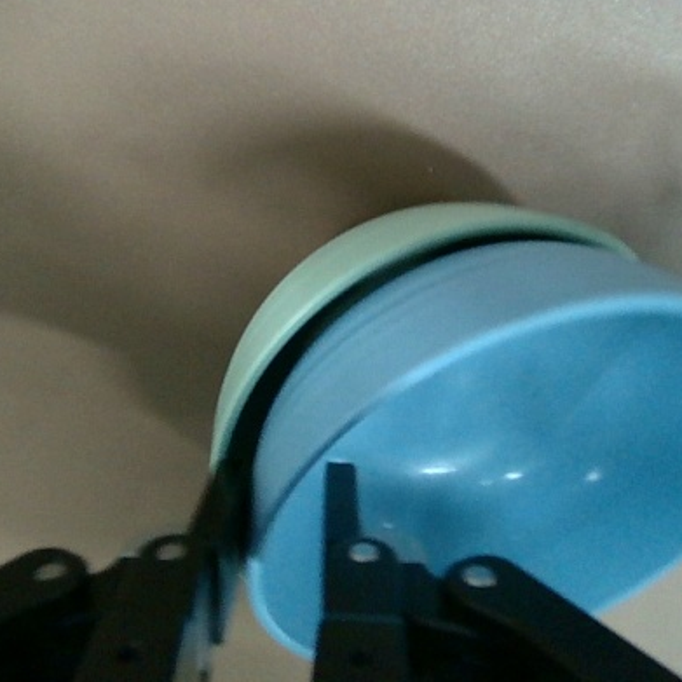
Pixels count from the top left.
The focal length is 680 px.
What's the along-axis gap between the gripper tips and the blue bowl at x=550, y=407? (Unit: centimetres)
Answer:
about 4.4cm
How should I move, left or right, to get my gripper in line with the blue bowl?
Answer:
right
